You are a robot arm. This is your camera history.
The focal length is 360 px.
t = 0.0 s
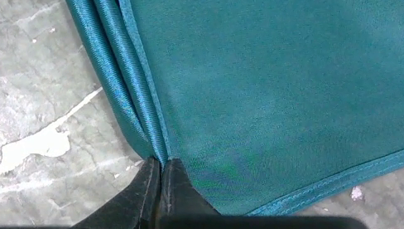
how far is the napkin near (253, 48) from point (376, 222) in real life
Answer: 10.6 centimetres.
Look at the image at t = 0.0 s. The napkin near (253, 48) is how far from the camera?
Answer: 16.8 centimetres.
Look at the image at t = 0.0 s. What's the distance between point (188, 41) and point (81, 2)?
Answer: 4.9 centimetres.
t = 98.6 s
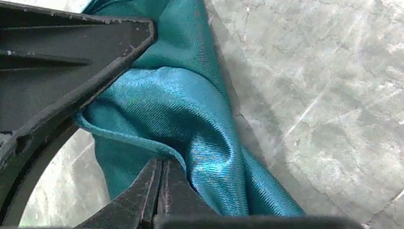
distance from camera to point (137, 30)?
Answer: 16.1 centimetres.
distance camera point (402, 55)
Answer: 10.1 centimetres.
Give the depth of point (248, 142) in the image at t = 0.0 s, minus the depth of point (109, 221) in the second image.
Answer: 9.0 centimetres.
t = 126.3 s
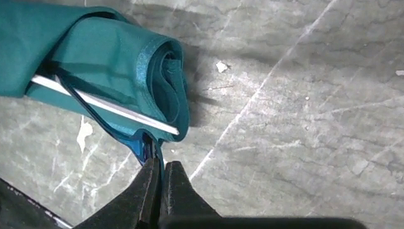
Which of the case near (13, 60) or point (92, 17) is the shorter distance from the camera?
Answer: Point (92, 17).
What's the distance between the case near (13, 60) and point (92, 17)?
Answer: 9.1 centimetres.
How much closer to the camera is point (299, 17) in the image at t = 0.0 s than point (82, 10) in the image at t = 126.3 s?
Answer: 6.9 centimetres.
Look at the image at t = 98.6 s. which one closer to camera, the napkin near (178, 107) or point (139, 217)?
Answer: Point (139, 217).
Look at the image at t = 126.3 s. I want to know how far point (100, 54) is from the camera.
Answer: 23.5 centimetres.
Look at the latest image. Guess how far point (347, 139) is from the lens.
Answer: 21.0 centimetres.
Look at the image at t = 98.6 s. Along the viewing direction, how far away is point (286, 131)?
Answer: 12.3 centimetres.
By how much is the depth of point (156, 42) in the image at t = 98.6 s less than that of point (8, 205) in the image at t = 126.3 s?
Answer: 26.9 centimetres.
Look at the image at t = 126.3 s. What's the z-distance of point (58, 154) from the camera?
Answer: 34.5 centimetres.
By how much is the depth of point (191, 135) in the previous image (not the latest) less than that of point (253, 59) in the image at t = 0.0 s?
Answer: 3.1 centimetres.
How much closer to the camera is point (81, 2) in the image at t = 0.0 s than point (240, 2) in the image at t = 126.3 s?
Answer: 6.3 centimetres.
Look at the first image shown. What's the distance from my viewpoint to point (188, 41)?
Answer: 16.3 centimetres.
